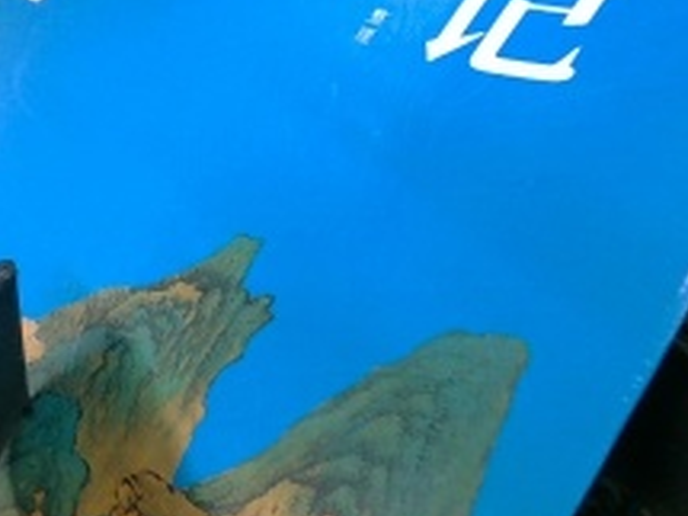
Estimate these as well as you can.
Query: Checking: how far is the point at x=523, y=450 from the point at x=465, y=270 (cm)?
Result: 2.1 centimetres.
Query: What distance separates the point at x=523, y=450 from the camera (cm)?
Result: 7.8 centimetres.
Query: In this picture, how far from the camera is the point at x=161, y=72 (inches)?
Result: 4.3 inches.
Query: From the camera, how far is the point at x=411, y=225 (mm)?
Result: 89 millimetres.
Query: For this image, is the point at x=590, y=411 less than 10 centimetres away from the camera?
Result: Yes.
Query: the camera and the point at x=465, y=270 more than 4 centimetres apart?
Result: Yes.
